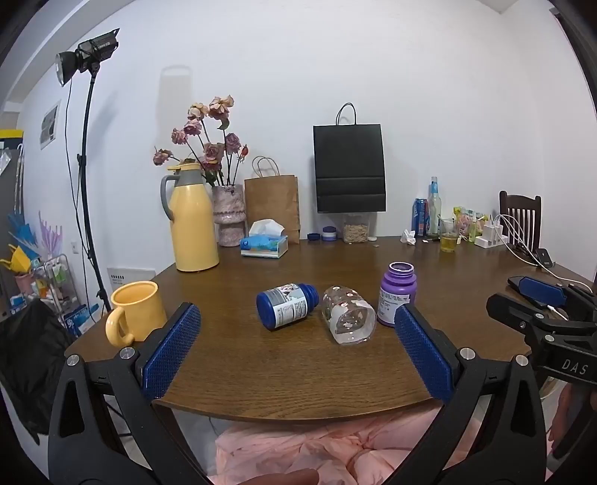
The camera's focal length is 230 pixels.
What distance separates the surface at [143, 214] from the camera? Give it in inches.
Approx. 37.6 in
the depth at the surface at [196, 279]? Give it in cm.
Approx. 56.1 cm
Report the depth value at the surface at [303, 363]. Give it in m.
Approx. 0.273 m
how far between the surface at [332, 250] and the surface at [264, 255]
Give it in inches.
Approx. 9.0 in
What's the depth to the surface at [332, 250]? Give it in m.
Approx. 0.773 m
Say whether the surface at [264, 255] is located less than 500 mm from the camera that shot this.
Nope
